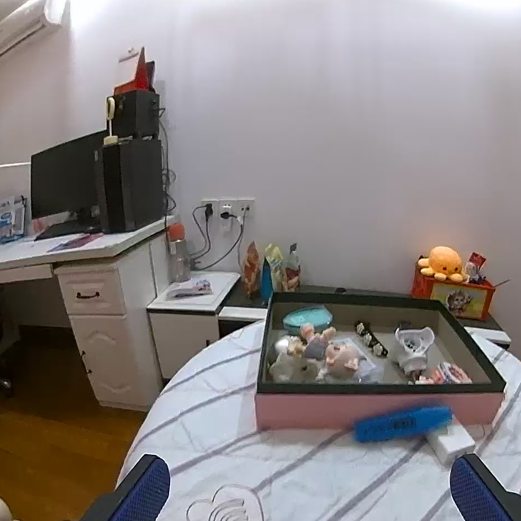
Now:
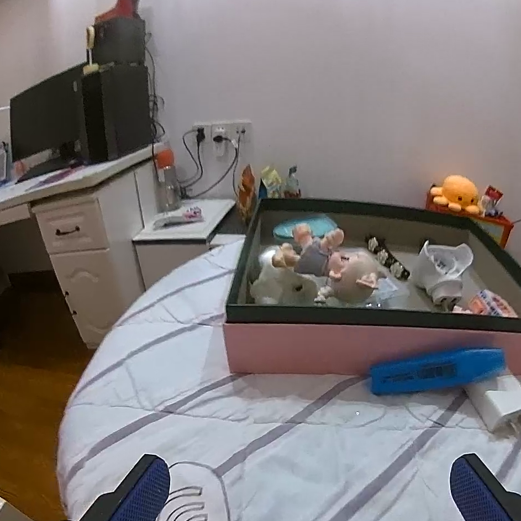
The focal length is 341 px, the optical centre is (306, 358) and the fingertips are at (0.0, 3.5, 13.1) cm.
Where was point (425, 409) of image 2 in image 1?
[394, 451]
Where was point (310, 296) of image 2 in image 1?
[313, 374]
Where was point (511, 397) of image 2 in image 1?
[457, 440]
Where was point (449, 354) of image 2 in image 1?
[410, 412]
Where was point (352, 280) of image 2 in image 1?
[341, 364]
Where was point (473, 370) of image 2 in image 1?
[428, 423]
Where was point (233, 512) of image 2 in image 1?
[265, 515]
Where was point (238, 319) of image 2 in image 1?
[264, 392]
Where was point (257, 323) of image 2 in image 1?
[276, 394]
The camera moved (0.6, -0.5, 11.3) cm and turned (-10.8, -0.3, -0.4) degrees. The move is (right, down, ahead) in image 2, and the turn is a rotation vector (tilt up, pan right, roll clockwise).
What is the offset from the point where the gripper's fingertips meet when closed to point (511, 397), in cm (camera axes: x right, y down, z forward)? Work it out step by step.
In image 1: (457, 440)
Lens distortion: too large to triangulate
Estimated depth ≈ 21.6 cm
Right of the camera ≈ 15.1 cm
Down from the camera ≈ 2.9 cm
From the fingertips = (right, down, depth) − fingertips = (15.1, 2.9, 21.6) − (0.0, 3.5, 13.1) = (15.1, -0.6, 8.5) cm
Between the fingers? no
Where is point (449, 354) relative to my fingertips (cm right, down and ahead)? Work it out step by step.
In image 1: (410, 412)
Lens distortion: too large to triangulate
Estimated depth ≈ 22.7 cm
Right of the camera ≈ 10.2 cm
Down from the camera ≈ -0.3 cm
From the fingertips = (right, down, depth) − fingertips = (10.2, -0.3, 22.7) − (0.0, 3.5, 13.1) = (10.2, -3.8, 9.6) cm
Between the fingers? no
